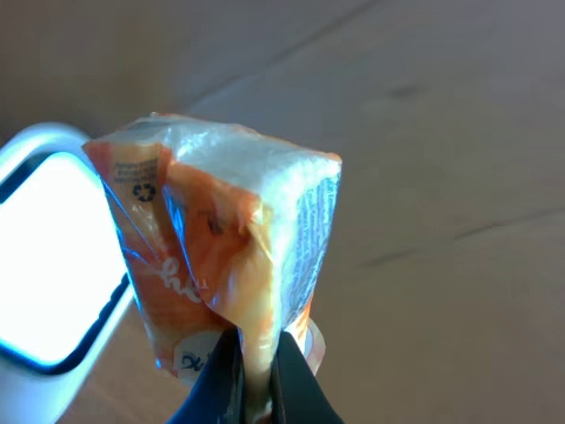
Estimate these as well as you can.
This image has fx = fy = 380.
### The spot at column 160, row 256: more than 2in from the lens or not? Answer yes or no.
yes

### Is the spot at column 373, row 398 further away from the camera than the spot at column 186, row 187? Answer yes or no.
yes

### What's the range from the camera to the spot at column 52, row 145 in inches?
6.3

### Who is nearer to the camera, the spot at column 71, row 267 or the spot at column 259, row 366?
spot at column 259, row 366

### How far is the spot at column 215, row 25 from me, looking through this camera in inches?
7.3

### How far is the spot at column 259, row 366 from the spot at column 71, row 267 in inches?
4.7

